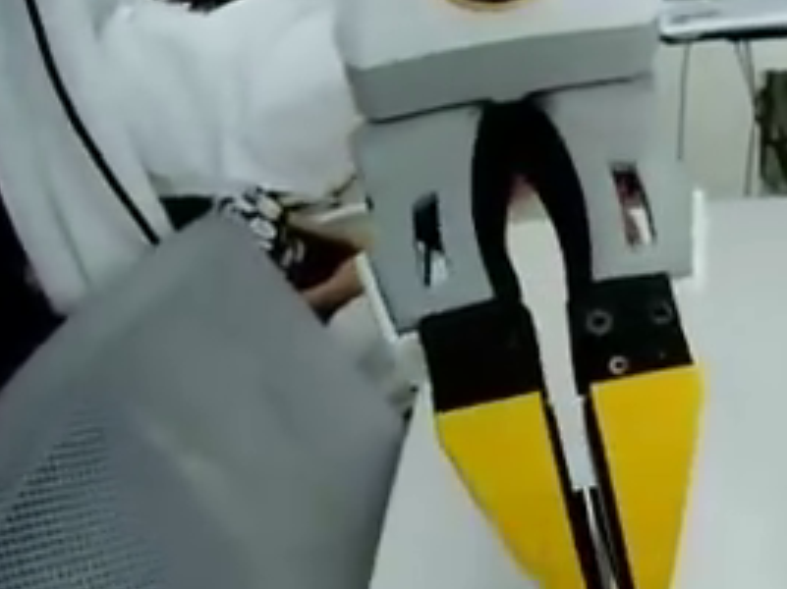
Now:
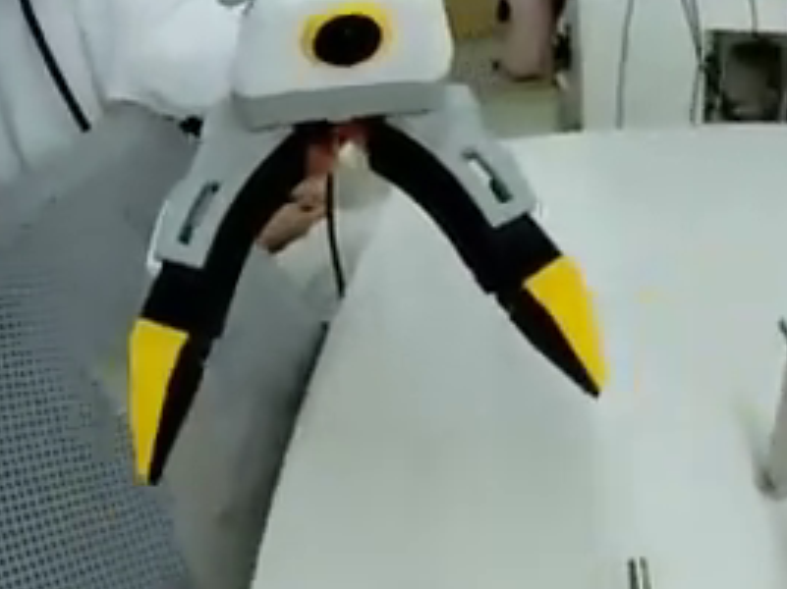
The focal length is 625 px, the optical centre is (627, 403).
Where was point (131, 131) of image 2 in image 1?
[200, 239]
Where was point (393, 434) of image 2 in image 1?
[475, 546]
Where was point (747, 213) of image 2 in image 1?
out of view
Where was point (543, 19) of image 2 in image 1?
hidden
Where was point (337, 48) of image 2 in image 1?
moved
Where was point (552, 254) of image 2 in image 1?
moved
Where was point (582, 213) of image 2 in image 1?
hidden
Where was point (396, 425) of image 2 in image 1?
[477, 537]
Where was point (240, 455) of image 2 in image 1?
[326, 559]
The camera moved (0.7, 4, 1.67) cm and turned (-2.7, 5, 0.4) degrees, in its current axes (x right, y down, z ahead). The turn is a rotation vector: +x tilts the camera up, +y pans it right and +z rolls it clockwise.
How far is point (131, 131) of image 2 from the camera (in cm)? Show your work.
Match in image 1: (200, 239)
Lens distortion: too large to triangulate
Estimated depth ≈ 20.6 cm
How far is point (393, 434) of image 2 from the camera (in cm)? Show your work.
Match in image 1: (475, 546)
Lens distortion: too large to triangulate
Estimated depth ≈ 25.6 cm
